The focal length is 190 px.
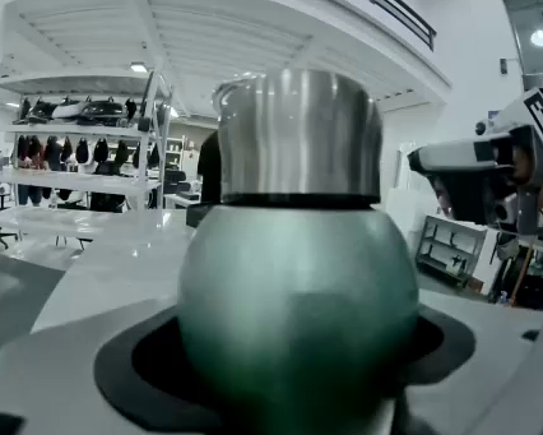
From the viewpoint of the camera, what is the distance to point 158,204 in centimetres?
184.9

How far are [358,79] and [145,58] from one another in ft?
11.282

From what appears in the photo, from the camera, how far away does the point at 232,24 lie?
1.568m

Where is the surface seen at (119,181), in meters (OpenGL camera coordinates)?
(-1.291, 0.270, -1.403)

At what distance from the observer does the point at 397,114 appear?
267.3cm

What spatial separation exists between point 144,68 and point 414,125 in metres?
4.240

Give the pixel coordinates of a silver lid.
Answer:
(297, 135)

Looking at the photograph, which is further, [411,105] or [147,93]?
[411,105]

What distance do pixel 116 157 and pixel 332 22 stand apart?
239.8cm

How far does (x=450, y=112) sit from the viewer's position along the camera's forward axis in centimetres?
176.3

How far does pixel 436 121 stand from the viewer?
200.1 centimetres

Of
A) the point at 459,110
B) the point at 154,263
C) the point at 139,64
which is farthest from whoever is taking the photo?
the point at 139,64

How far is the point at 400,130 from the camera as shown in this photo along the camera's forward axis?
2641mm

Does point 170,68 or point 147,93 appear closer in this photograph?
point 147,93

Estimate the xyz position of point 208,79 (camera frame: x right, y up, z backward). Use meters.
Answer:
(-1.288, 2.629, -3.133)

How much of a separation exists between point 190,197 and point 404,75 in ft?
9.948

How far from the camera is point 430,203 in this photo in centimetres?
201.0

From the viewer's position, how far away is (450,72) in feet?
5.219
